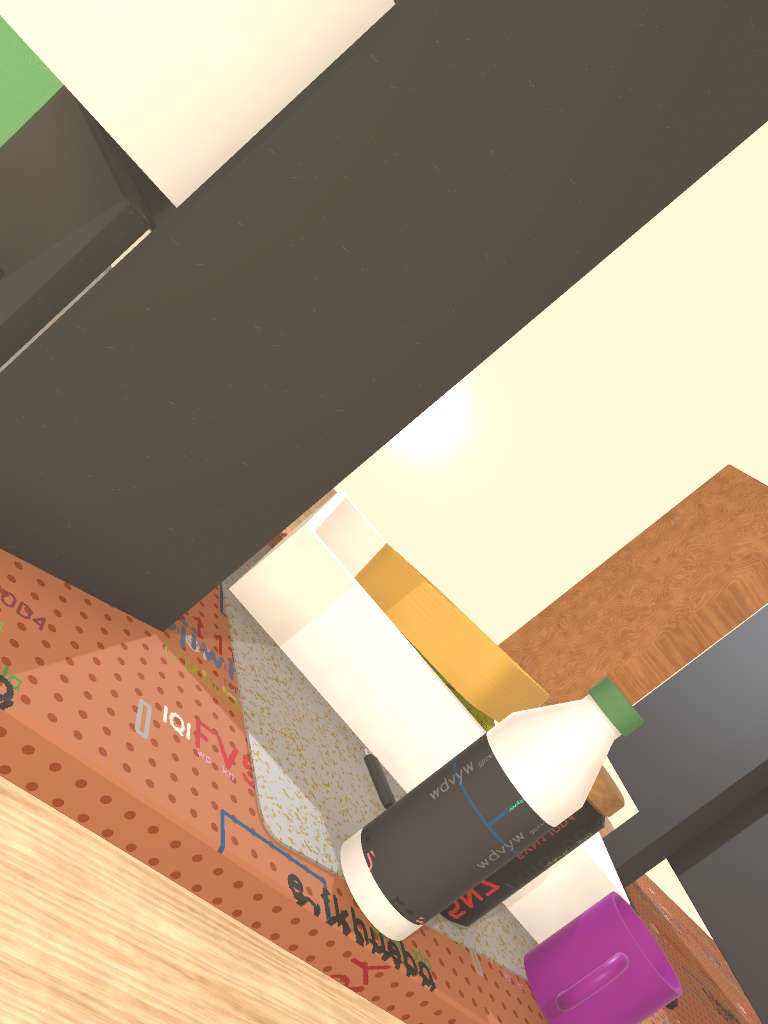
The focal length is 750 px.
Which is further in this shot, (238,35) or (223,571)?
(223,571)

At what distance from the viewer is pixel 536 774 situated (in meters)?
0.38

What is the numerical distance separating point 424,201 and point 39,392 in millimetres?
185

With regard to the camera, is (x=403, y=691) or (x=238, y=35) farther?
(x=403, y=691)

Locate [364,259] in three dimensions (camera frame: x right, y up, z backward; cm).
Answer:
(-0.9, 11.3, -33.7)

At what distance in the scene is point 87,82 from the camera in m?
0.27

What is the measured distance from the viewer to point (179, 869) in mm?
334

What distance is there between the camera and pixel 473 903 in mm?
464

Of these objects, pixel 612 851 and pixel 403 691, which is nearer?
pixel 403 691

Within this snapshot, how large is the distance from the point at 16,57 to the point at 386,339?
419.0 cm

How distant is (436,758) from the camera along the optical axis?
1.850ft

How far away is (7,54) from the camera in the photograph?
11.561ft

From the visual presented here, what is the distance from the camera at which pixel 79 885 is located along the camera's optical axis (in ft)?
3.54

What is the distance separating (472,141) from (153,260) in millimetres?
145

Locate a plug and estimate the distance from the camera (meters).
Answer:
[379, 779], 0.524 meters

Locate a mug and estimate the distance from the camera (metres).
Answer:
[592, 950], 0.500 metres

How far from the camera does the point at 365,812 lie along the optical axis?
1.585 ft

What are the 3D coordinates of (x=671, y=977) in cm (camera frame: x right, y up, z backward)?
(19.9, -32.2, -52.0)
